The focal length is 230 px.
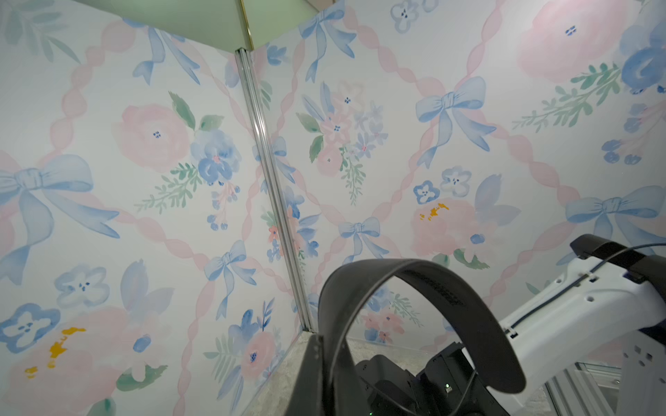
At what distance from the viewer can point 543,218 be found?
1.746ft

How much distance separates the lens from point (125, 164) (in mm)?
468

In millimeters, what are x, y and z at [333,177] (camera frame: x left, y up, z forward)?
(-17, 102, 736)

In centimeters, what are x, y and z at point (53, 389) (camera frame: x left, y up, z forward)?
(43.0, -26.1, 36.2)

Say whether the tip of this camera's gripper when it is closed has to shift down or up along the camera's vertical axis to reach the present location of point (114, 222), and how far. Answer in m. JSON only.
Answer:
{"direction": "up", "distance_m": 0.032}

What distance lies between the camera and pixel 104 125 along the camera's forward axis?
1.453 feet

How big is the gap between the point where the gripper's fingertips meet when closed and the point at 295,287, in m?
0.851

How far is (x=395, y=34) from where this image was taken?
55.2 cm

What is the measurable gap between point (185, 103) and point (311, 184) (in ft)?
1.309

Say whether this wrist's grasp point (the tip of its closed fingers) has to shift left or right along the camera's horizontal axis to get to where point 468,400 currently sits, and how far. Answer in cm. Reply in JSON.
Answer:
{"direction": "right", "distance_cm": 15.5}

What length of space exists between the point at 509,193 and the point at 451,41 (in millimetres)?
349

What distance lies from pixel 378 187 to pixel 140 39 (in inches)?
25.53

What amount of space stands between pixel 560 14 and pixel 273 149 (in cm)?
73.7

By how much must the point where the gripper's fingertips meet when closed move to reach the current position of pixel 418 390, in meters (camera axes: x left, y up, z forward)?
(-0.112, -0.157, 0.192)

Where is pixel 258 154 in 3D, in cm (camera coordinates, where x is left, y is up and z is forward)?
(23.7, 18.4, 79.5)

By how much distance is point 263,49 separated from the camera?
28.09 inches

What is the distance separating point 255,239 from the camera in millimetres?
762

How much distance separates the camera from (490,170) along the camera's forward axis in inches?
21.57

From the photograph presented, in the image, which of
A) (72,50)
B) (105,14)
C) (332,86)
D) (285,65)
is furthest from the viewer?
(285,65)

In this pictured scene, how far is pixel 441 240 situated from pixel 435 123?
0.293 meters

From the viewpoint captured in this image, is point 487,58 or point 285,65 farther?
point 285,65

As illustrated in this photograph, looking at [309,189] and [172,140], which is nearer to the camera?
[172,140]

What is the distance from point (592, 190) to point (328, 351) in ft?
2.259

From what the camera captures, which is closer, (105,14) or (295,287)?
(105,14)

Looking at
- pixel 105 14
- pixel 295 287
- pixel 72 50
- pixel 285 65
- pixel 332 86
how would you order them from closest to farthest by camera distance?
pixel 72 50 < pixel 105 14 < pixel 332 86 < pixel 285 65 < pixel 295 287

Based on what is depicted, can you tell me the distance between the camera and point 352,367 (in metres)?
0.073

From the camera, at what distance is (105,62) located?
449 millimetres
